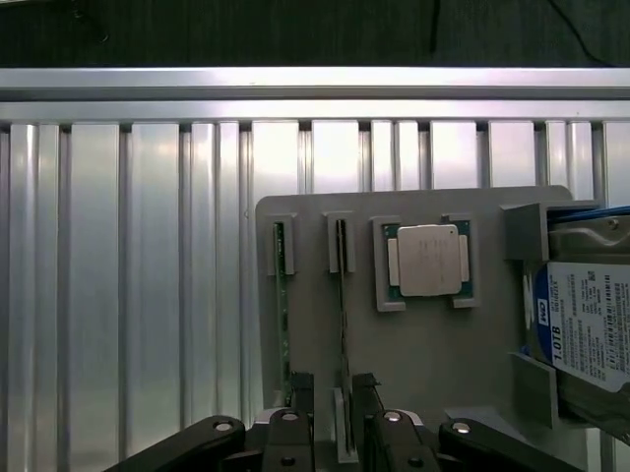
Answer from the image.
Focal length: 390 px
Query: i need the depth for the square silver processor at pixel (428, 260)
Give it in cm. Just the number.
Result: 23.5
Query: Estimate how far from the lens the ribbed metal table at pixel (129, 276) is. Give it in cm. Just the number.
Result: 25.3
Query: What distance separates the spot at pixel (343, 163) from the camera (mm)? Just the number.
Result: 258
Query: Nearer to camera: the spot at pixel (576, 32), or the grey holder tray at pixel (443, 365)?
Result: grey holder tray at pixel (443, 365)
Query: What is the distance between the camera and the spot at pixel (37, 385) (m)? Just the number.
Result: 0.248
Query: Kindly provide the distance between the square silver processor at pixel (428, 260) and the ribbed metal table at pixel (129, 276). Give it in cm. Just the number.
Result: 19.2
